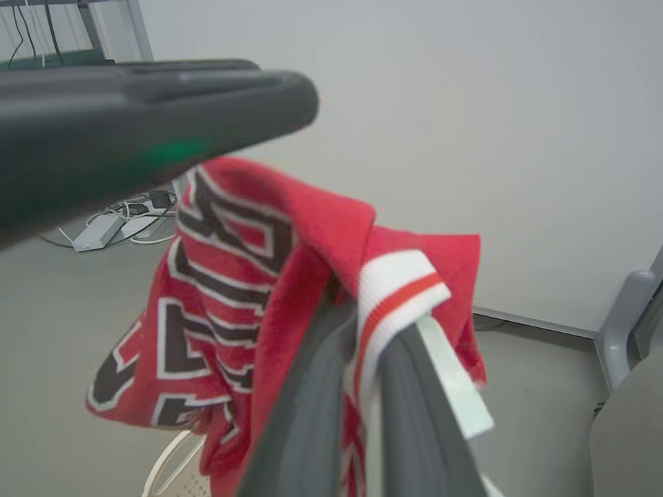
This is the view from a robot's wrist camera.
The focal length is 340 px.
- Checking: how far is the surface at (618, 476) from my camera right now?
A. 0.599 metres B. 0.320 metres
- B
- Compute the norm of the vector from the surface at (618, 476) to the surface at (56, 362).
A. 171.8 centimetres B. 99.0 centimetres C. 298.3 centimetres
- B
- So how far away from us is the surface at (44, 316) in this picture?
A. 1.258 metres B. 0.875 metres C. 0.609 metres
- B
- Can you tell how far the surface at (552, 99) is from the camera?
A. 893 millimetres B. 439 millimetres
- B
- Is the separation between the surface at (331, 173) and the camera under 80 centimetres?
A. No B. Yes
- B
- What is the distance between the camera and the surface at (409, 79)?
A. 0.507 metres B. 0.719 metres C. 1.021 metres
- A
